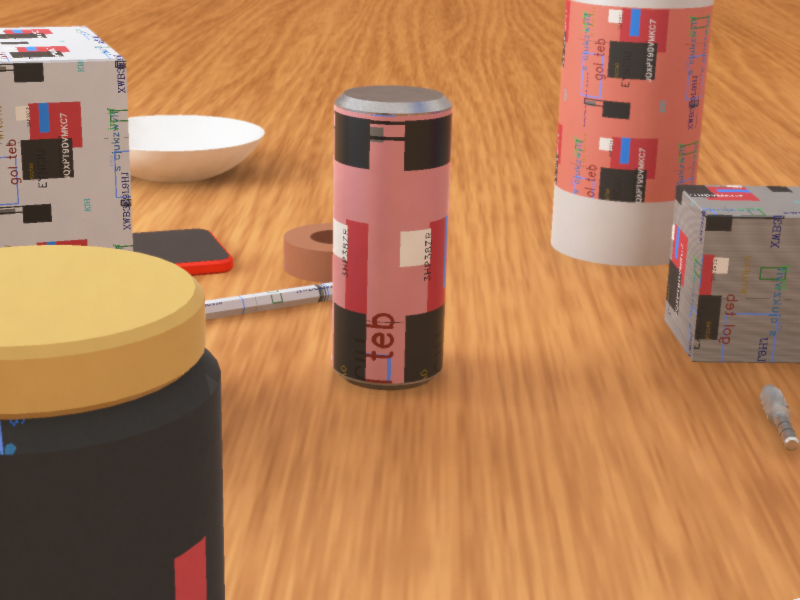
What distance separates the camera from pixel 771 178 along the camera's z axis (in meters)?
1.069

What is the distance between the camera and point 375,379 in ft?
2.047

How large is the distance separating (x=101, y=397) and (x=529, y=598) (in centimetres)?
23.2

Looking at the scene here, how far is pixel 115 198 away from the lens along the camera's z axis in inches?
20.32

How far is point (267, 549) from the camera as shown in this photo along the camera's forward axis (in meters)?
0.484

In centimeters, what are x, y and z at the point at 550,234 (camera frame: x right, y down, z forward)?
(9.9, -4.3, 89.5)

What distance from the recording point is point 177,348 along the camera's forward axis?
27.8cm

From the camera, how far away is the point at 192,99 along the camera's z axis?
1337 millimetres

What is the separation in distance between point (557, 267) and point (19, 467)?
0.591m

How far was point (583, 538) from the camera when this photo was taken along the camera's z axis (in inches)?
19.60

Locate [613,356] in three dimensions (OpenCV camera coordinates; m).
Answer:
(0.107, 0.028, 0.680)

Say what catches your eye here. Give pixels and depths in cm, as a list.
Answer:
- bowl (188, 138): 108.1 cm
- plug (779, 415): 59.2 cm

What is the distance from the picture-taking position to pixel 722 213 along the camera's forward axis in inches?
25.74

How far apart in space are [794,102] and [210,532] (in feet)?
4.022

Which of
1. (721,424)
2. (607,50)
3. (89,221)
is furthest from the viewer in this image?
(607,50)

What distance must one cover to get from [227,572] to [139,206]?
1.672 feet

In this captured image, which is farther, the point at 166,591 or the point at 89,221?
the point at 89,221

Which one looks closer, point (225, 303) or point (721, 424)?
point (721, 424)
